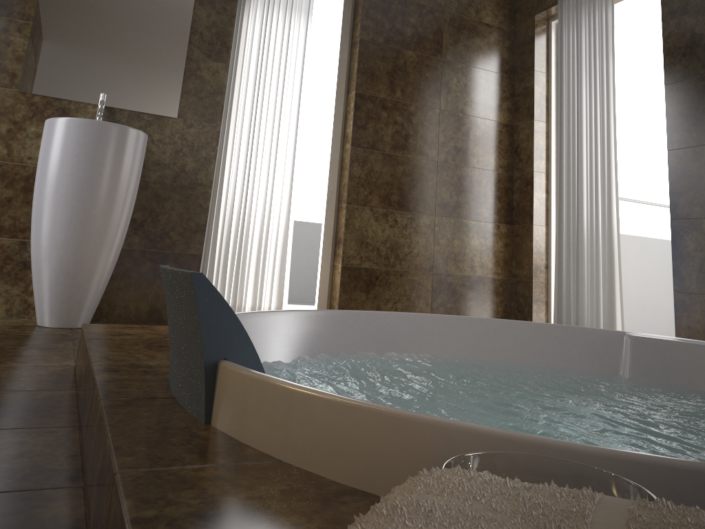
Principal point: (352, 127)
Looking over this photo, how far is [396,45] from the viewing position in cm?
394

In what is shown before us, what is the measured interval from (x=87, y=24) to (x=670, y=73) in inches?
122

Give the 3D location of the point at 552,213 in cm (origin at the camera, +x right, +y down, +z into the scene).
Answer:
(133, 57, 397)

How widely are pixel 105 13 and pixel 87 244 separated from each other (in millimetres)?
1271

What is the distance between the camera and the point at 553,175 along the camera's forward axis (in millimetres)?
4033

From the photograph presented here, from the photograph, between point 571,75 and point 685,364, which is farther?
point 571,75

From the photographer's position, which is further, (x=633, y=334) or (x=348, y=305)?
(x=348, y=305)

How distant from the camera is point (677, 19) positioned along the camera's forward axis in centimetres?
319

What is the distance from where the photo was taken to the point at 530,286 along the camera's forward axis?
12.6 ft

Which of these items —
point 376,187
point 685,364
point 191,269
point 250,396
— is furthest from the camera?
point 376,187

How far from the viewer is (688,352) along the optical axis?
186 centimetres

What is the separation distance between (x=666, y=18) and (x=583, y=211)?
3.84 ft

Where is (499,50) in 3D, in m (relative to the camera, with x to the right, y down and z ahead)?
(1.07, -0.56, 4.32)

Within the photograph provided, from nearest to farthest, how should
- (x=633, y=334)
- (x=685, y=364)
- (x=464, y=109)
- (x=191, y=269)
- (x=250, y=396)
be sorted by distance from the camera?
(x=250, y=396), (x=685, y=364), (x=633, y=334), (x=191, y=269), (x=464, y=109)

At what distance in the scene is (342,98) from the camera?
12.5ft

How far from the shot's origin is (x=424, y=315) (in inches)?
84.8

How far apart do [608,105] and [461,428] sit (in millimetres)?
3195

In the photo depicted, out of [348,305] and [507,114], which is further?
[507,114]

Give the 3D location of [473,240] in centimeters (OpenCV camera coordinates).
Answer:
(80, 74, 394)

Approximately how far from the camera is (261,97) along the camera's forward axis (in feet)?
11.3

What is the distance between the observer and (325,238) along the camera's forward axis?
3602 millimetres

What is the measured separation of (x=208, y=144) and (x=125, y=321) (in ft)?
3.24

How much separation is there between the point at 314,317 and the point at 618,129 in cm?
295
